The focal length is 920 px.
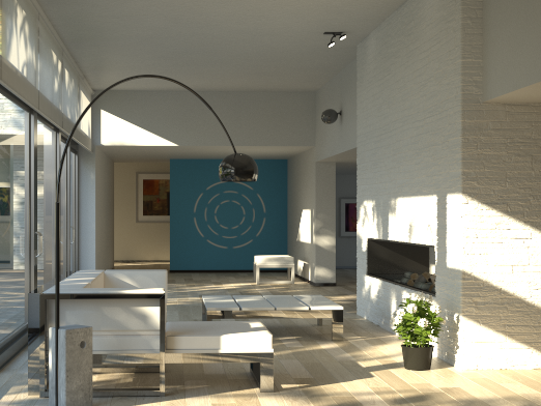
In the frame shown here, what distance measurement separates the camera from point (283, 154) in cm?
1652

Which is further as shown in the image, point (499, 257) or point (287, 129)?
point (287, 129)

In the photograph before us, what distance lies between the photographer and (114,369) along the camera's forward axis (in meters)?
6.49

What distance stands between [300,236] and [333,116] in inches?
171

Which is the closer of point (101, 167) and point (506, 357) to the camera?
point (506, 357)

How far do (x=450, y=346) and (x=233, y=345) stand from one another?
1992mm

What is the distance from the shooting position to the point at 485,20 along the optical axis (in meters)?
6.74

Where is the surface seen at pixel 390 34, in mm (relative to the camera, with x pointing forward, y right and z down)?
(8930, 1148, -1619)

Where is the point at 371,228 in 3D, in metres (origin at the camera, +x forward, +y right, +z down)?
(9.70, 1.06, 0.27)

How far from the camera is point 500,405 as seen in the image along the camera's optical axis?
5.52m

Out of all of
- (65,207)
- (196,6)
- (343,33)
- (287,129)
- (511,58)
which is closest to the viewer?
(511,58)

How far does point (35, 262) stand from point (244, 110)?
6.58 m

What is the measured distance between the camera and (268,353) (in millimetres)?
5836

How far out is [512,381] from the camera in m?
6.30

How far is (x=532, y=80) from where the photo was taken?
5882 millimetres

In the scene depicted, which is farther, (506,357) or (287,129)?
(287,129)

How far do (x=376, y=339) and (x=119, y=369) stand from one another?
2.78 m

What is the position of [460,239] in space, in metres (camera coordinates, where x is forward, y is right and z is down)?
(6.78, 1.38, 0.27)

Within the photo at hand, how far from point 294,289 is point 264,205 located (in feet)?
13.8

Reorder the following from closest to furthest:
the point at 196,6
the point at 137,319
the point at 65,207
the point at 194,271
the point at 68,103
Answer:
the point at 137,319
the point at 196,6
the point at 68,103
the point at 65,207
the point at 194,271

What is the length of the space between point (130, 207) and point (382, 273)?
40.2 ft

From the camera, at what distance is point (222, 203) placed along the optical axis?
17741 millimetres

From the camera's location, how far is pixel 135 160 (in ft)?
58.9
